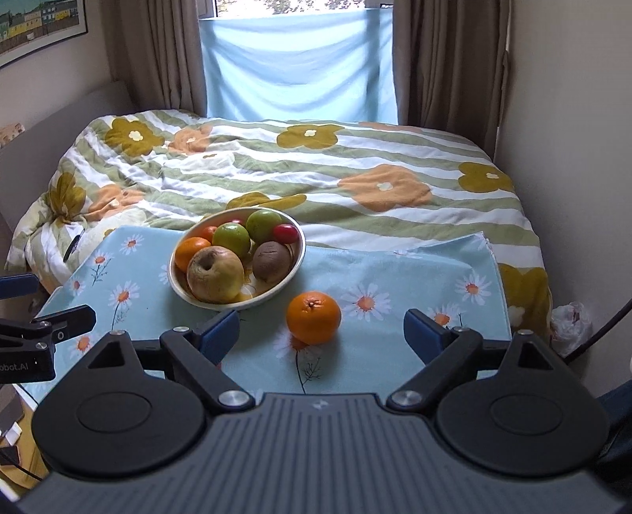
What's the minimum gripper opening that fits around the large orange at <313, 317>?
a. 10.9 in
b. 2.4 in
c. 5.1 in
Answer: b
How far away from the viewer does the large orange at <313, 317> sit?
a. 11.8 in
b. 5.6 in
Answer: a
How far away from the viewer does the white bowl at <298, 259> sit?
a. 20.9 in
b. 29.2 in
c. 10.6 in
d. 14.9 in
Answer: d
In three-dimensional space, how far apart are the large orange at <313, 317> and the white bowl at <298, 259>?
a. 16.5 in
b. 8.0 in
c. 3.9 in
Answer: c
